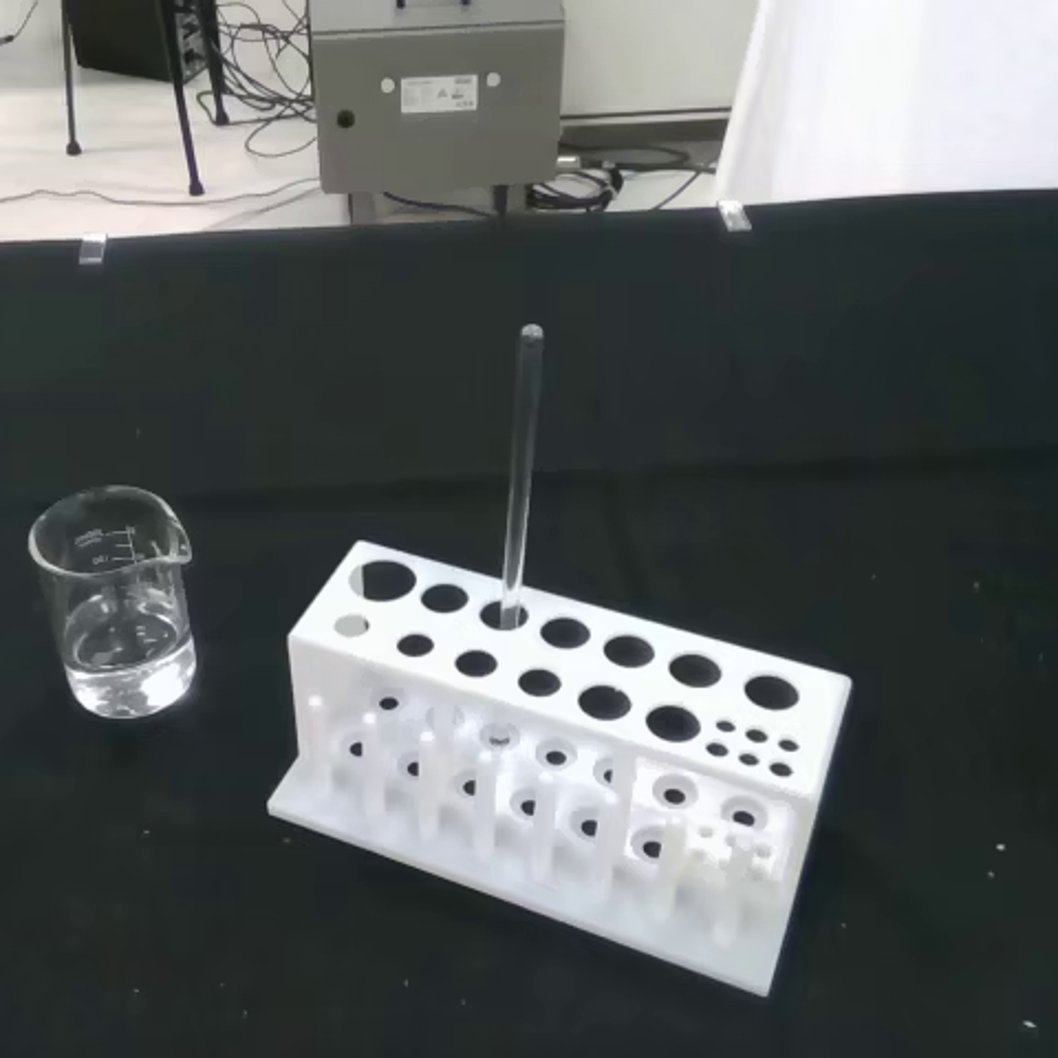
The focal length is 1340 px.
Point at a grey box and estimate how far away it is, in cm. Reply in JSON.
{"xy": [380, 56], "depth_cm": 235.1}
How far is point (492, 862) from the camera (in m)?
0.591
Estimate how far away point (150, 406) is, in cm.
87.6
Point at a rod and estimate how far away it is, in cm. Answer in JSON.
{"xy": [532, 340], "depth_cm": 47.1}
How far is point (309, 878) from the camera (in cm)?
59.4
